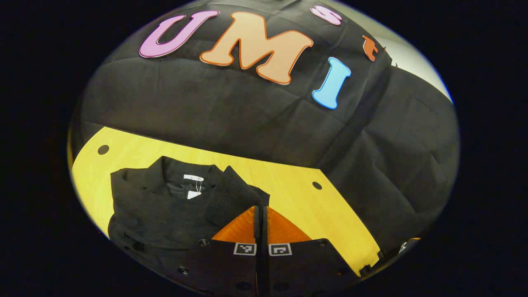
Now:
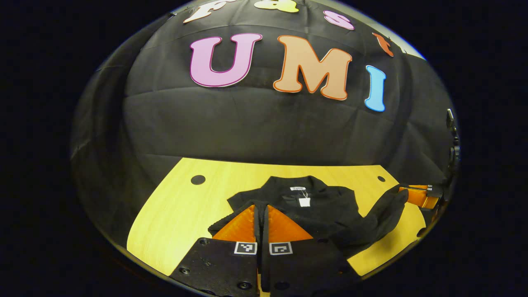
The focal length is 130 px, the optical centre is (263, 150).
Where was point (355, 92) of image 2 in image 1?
[303, 79]
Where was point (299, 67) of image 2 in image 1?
[238, 40]
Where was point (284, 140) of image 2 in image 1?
[196, 119]
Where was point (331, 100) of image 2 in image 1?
[267, 82]
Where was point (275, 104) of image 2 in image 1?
[197, 77]
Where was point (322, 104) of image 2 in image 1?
[256, 85]
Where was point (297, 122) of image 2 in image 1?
[215, 99]
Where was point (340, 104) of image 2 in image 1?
[279, 89]
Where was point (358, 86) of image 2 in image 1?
[310, 74]
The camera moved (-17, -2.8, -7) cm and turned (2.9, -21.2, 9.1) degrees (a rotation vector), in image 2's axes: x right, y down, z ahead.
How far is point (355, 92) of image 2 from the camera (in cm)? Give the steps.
Match in image 1: (303, 79)
Lens distortion: too large to triangulate
Estimated depth ≈ 43.5 cm
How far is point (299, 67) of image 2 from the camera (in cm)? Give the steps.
Match in image 1: (238, 40)
Lens distortion: too large to triangulate
Estimated depth ≈ 39.1 cm
